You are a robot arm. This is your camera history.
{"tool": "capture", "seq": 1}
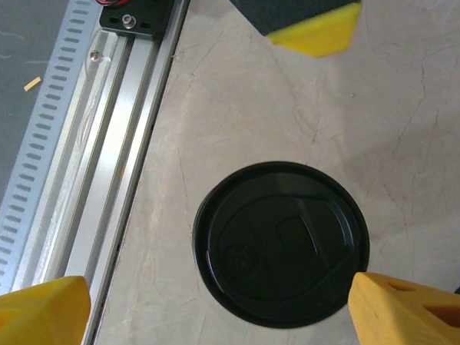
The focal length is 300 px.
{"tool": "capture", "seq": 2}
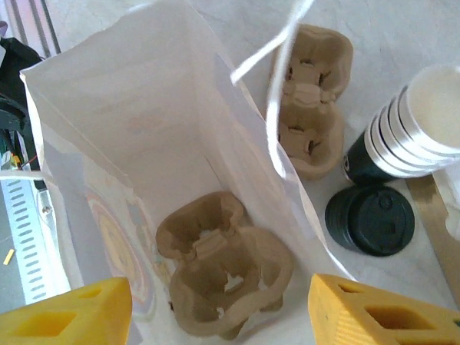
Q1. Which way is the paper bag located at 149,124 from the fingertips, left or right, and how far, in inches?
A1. 2.7 in left

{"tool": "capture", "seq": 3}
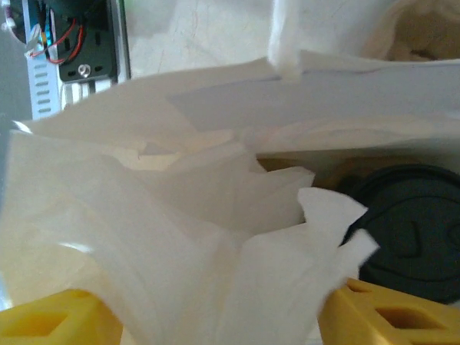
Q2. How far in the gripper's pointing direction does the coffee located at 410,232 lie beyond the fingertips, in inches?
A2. roughly 3.0 in

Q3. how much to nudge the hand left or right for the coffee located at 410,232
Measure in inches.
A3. 4.4 in right

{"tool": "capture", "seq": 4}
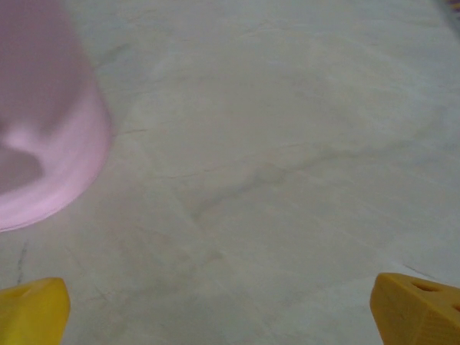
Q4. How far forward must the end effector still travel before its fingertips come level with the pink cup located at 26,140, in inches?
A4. roughly 1.4 in

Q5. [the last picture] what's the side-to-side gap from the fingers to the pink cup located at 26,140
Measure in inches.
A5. 2.8 in left

